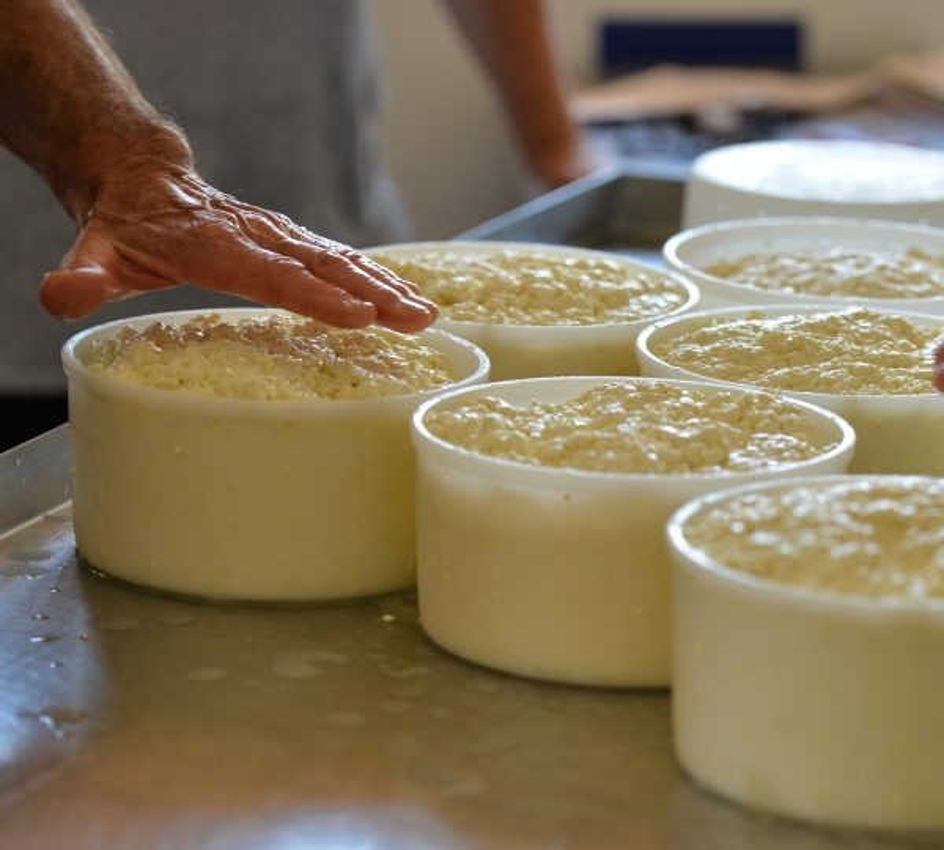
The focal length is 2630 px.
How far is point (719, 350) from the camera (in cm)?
148.9
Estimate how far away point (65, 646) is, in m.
1.34
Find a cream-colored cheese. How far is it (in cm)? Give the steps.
Position in the image: (637, 430)
Edge pixels: (427, 424), (829, 443)
Apparent span = sqrt((829 - 427)^2 + (443 - 424)^2) = 402 px
Real span ≈ 20.5 cm
Depth = focal length * real span / apparent span = 2630 * 20.5 / 402 = 134.1 cm
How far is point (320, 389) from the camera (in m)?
1.39
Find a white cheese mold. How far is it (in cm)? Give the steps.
Position in the image: (560, 546)
Edge pixels: (419, 581), (844, 468)
Apparent span = sqrt((844 - 419)^2 + (581 - 468)^2) = 440 px
Real span ≈ 21.6 cm
Depth = focal length * real span / apparent span = 2630 * 21.6 / 440 = 129.1 cm
